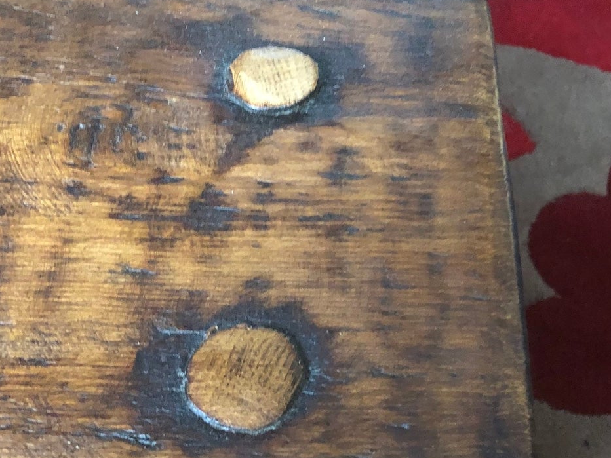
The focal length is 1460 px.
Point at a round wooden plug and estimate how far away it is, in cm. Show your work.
Pixel: (244, 377)
Edges: (190, 401), (299, 354)
Span in the image = sqrt((299 - 190)^2 + (401 - 354)^2) = 119 px
Actual span ≈ 3.0 cm
Distance = focal length * actual span / span in the image = 1460 * 3.0 / 119 = 36.8 cm
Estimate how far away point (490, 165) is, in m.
0.409
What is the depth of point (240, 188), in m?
0.403
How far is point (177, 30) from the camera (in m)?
0.441
